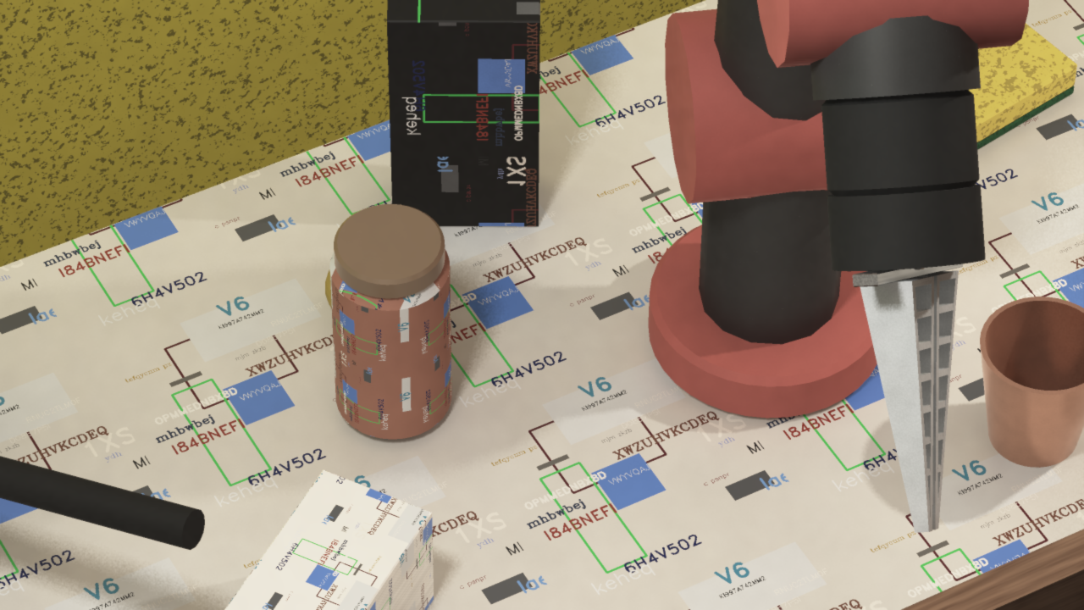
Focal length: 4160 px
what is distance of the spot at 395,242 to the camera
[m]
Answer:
2.29 m
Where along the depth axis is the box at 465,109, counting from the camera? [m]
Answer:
2.41 m
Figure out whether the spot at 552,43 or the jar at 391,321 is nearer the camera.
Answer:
the jar at 391,321
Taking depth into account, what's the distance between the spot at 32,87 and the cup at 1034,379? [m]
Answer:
0.83 m
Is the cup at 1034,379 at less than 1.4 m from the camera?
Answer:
no
